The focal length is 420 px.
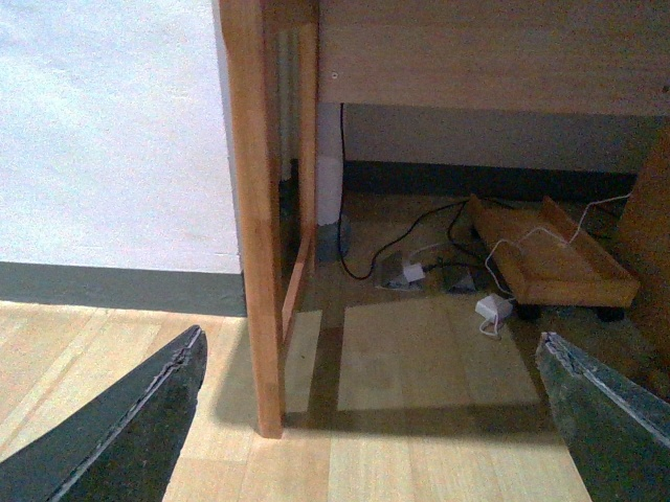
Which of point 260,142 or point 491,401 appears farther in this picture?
point 491,401

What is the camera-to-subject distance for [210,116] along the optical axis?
65.3 cm

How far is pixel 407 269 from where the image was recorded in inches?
42.24

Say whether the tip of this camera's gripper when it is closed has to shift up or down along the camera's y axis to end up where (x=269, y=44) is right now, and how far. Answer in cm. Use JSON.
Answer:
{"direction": "up", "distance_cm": 21.1}

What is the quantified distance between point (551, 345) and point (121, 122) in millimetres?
712

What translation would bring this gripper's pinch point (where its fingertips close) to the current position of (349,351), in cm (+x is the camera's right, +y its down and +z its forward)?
(1.9, 16.3, 71.1)

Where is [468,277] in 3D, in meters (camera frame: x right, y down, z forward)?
(0.339, 0.052, 1.058)

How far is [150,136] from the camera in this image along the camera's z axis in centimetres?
66.2

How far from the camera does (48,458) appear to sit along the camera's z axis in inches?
2.40

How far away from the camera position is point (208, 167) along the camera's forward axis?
69.6 cm

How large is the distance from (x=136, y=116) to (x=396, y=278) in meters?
0.66

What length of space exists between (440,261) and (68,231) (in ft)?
2.78

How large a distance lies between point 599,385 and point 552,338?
16 millimetres

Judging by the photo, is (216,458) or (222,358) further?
(222,358)

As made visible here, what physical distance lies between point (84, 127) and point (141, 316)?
1.303 ft

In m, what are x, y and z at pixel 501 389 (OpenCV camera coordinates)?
(0.298, 0.236, 0.740)

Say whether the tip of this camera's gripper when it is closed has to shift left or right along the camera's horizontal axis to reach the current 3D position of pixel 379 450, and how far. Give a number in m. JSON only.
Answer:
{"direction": "right", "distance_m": 0.059}

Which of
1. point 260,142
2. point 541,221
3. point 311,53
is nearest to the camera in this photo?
point 260,142

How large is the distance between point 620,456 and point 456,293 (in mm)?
960

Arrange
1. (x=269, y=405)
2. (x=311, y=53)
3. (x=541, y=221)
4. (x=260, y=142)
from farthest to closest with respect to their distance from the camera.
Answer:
(x=541, y=221) > (x=311, y=53) > (x=269, y=405) > (x=260, y=142)

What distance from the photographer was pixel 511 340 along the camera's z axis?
2.829ft

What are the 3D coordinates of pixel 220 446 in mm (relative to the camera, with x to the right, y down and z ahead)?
(-173, 286, 628)

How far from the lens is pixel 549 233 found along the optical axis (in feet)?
3.68

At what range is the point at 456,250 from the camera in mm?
1176

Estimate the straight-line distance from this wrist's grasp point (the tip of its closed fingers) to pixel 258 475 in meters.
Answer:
0.58

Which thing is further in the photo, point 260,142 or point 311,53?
point 311,53

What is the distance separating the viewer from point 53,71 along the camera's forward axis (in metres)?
0.61
